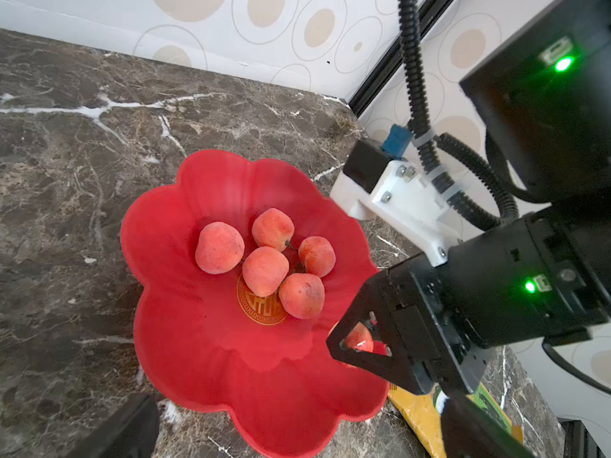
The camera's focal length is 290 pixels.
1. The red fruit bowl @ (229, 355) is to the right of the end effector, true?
no
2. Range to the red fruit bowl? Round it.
Somewhere near 9 inches.
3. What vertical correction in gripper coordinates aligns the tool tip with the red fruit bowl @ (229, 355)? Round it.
Move the gripper 4 inches down.
